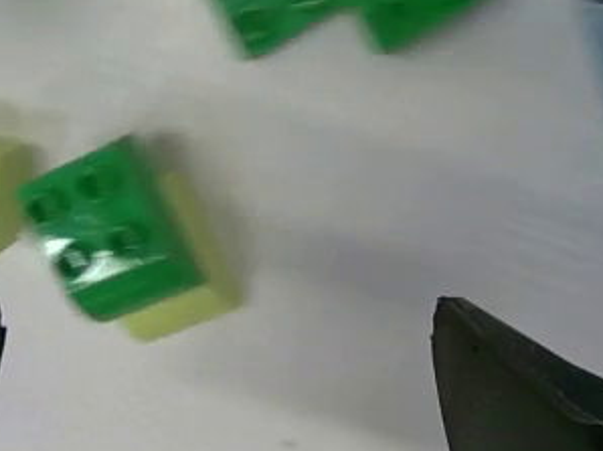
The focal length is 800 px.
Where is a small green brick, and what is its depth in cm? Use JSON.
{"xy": [116, 247], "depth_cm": 20.8}
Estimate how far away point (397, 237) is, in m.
0.233
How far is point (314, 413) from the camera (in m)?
0.253
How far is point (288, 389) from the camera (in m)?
0.252
